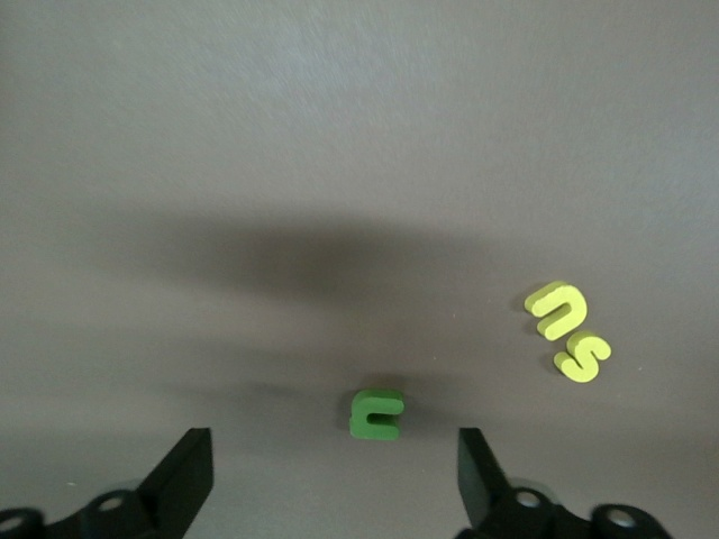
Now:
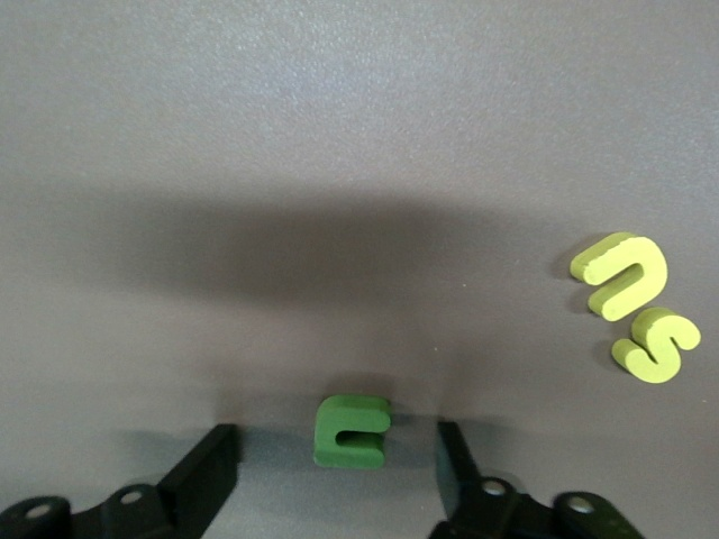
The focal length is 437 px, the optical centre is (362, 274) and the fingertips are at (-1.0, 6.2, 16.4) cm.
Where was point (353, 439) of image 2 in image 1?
[378, 419]
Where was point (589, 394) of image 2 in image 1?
[538, 390]
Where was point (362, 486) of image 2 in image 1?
[382, 451]
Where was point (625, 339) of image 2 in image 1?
[562, 352]
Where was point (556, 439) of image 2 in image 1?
[518, 423]
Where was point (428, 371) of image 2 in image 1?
[429, 373]
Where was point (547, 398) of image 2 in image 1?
[510, 393]
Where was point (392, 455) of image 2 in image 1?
[404, 431]
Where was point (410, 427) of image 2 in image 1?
[416, 410]
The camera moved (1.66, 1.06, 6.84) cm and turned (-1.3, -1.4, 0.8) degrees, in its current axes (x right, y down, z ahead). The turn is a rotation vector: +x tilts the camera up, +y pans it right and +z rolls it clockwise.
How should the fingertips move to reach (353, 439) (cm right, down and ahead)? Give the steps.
Match in image 1: (378, 419)
Lens distortion: small
Without the rotation = (378, 419) rotated by (1.3, 1.4, -0.8) degrees = (390, 408)
Disparity in x = 390 − 353 = 37 px
Pixels from centre = 390 − 362 = 28 px
Depth = (focal length × move right − pixels from centre × move ahead) ÷ disparity = (437 × 1.66 − 28 × 6.84) ÷ 37 = (725.42 − 191.52) ÷ 37 = 533.9 ÷ 37 = 14.4 cm
Right of the camera = (x − centre x) × depth ÷ focal length = (353 − 362) × 14.4 ÷ 437 = -0.3 cm
Down from the camera = (y − centre y) × depth ÷ focal length = (439 − 274) × 14.4 ÷ 437 = 5.4 cm
Offset = (right, down, depth) − fingertips = (-0.3, 5.4, 14.4) − (-1.0, 6.2, 16.4) = (0.7, -0.8, -2.0) cm
Would the fingertips close on that exact spot? yes
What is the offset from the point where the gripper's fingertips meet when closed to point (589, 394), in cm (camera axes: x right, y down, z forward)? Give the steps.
Match in image 1: (538, 390)
Lens distortion: small
Without the rotation = (538, 390) rotated by (1.3, 1.4, -0.8) degrees = (551, 378)
Disparity in x = 551 − 589 = -38 px
Pixels from centre = 551 − 362 = 189 px
Depth = (focal length × move right − pixels from centre × move ahead) ÷ disparity = (437 × 1.66 − 189 × 6.84) ÷ (-38) = (725.42 − 1292.76) ÷ (-38) = -567.34 ÷ (-38) = 14.9 cm
Right of the camera = (x − centre x) × depth ÷ focal length = (589 − 362) × 14.9 ÷ 437 = 7.7 cm
Down from the camera = (y − centre y) × depth ÷ focal length = (394 − 274) × 14.9 ÷ 437 = 4.1 cm
Offset = (right, down, depth) − fingertips = (7.7, 4.1, 14.9) − (-1.0, 6.2, 16.4) = (8.7, -2.1, -1.5) cm
Would the fingertips close on that exact spot? no
